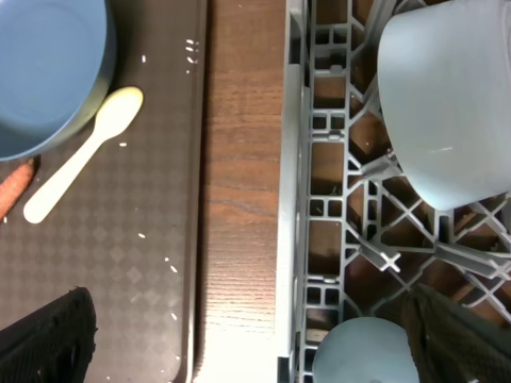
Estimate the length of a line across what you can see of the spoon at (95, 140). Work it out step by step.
True size ~ 16.0 cm
Edges: (32, 223), (136, 87)
Size in the image = sqrt((136 - 32)**2 + (223 - 87)**2) = 171 px
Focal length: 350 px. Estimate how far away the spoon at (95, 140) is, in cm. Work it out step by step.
Depth = focal length * true size / size in the image = 350 * 16.0 / 171 = 32.7 cm
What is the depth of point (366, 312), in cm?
26.0
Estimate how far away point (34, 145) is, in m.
0.314
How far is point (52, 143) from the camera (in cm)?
28.3
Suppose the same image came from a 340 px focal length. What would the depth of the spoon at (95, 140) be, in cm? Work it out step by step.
Depth = focal length * true size / size in the image = 340 * 16.0 / 171 = 31.8 cm
